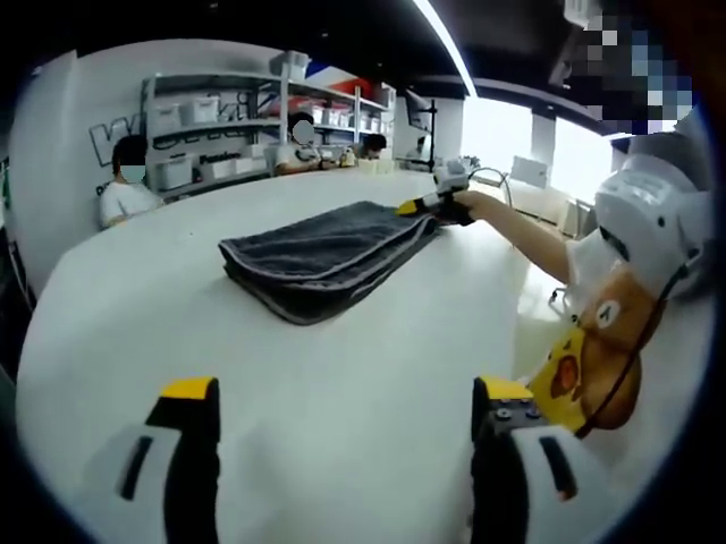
farthest of the folded towel at (323, 255) and the white counter at (340, 374): folded towel
true distance point (224, 277) to the folded towel at (323, 255) (cm): 15
viewer distance to point (224, 277) (cm): 30
point (499, 366) to the white counter at (340, 374) dist (cm): 15
range delta point (330, 95) minus point (499, 366) (cm): 273
point (337, 389) depth from viewpoint (cm): 17
measured depth of point (216, 277) (cm): 29
point (228, 326) depth from viewpoint (cm): 21
